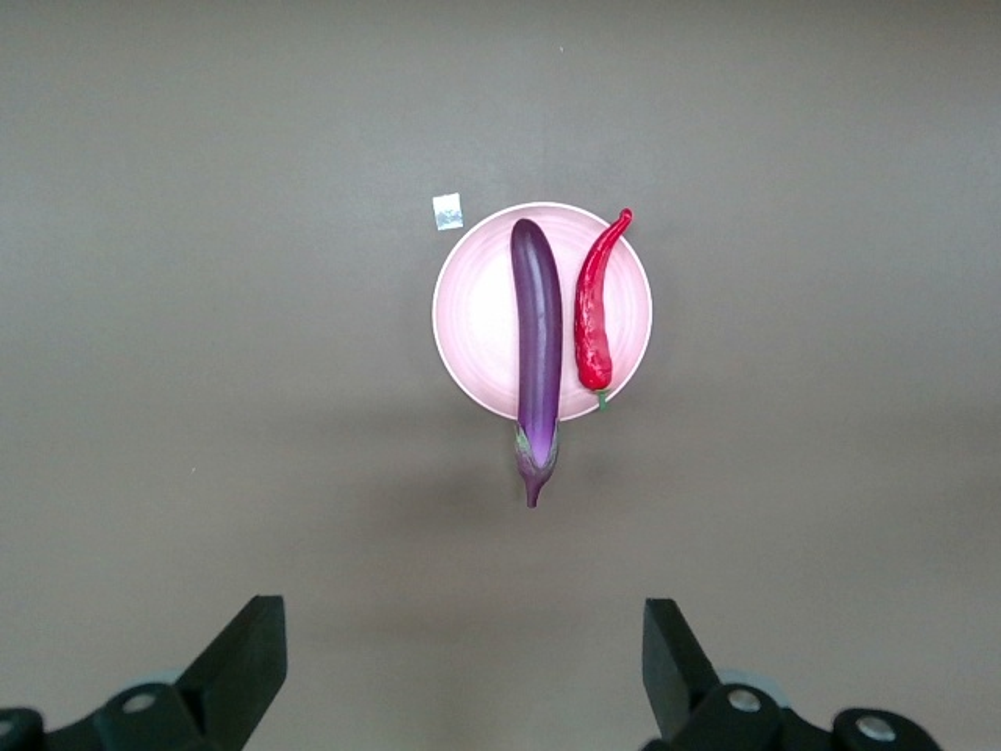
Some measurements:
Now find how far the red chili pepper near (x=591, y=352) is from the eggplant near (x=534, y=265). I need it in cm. Straight line: 9.4 cm.
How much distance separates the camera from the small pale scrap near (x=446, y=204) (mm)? Roughly 552 mm from the viewpoint.
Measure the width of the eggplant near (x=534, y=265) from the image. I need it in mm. It measures about 35 mm.
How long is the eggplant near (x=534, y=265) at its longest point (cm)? About 23.0 cm.
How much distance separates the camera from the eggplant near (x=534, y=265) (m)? Depth: 0.518 m.
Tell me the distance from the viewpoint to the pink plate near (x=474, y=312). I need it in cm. Roughly 56.0 cm from the viewpoint.
